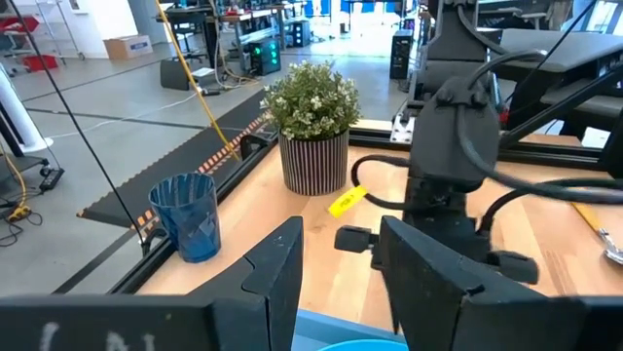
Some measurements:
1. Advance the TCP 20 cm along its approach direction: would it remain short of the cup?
yes
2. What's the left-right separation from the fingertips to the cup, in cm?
left: 18.2
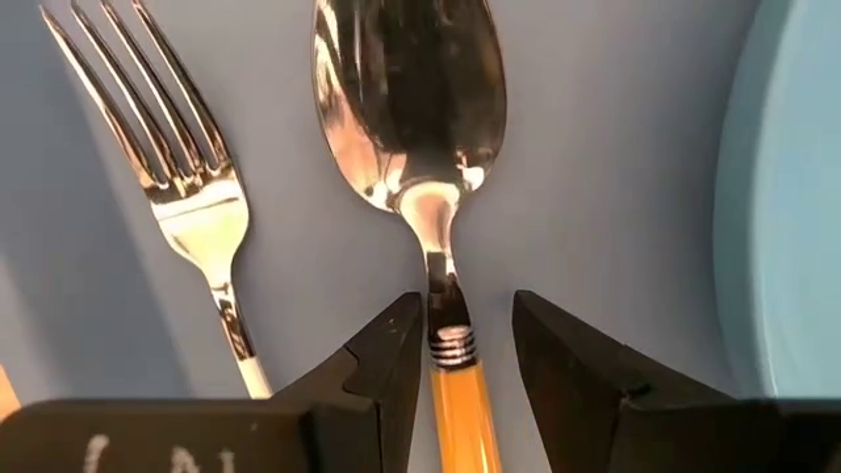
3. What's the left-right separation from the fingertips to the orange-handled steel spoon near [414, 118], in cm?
left: 1.2
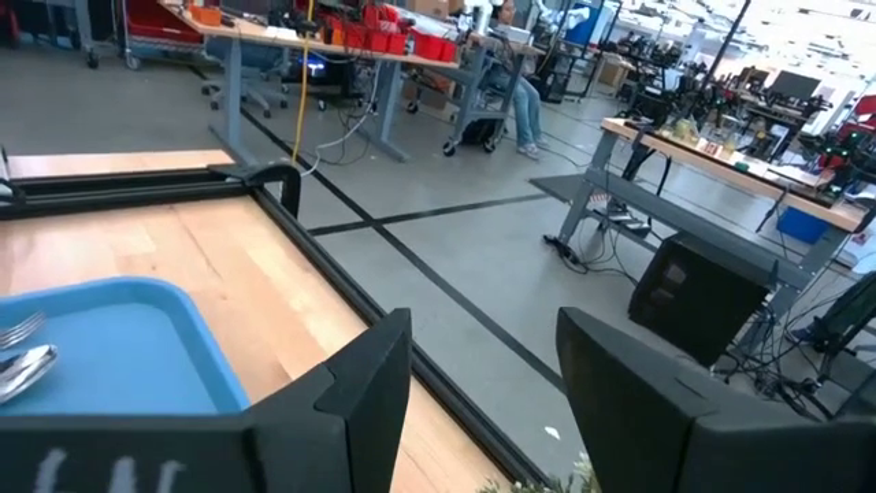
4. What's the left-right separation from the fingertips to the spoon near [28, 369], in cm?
left: 34.2
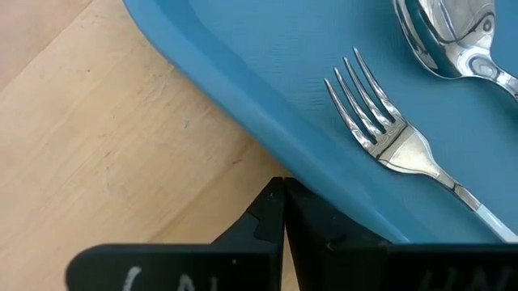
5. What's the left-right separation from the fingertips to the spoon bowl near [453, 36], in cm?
right: 6.1
